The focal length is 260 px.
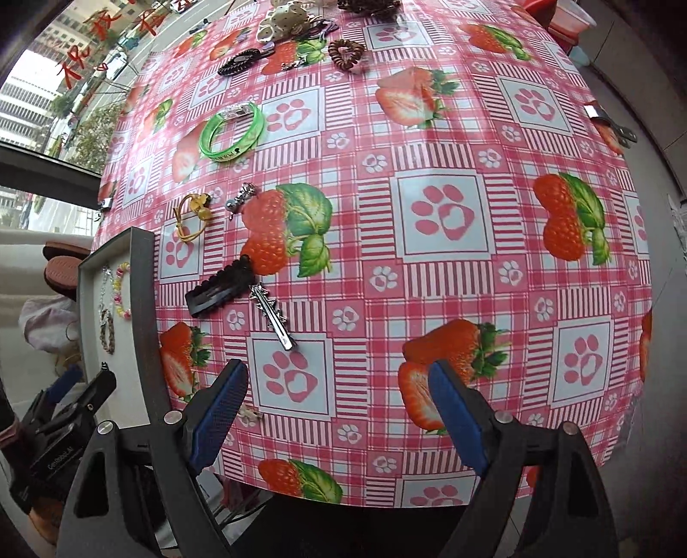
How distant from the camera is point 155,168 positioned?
0.901 feet

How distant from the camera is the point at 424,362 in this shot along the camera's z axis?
0.182m

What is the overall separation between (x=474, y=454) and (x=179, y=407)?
30.2 centimetres

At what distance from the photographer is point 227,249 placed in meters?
0.230

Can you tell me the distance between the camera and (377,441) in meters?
0.188

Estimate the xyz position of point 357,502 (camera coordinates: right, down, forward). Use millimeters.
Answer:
(19, 193, 187)

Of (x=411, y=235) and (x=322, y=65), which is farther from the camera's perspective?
(x=322, y=65)

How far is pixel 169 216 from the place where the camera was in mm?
257

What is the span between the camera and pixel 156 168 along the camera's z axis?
274 mm

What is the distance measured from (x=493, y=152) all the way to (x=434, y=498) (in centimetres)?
30.4

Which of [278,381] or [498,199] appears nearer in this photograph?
[498,199]

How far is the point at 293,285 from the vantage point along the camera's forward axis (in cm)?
21.0

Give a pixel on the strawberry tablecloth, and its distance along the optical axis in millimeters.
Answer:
(442,215), 180 millimeters

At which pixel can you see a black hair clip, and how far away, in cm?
[221,292], 22.3 cm

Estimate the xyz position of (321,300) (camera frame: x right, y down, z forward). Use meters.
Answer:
(-0.012, 0.006, 0.204)

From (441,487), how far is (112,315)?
1.471ft

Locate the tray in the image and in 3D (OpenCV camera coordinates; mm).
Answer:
[144,301], at (-215, 9, 240)

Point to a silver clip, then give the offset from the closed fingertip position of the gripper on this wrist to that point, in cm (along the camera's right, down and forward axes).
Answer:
(275,318), offset (-5.0, -1.6, 7.8)

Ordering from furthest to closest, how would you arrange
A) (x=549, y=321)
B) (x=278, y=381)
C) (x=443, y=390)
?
(x=278, y=381)
(x=549, y=321)
(x=443, y=390)

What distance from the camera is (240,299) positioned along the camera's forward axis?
0.223m

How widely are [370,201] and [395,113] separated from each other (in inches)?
3.67
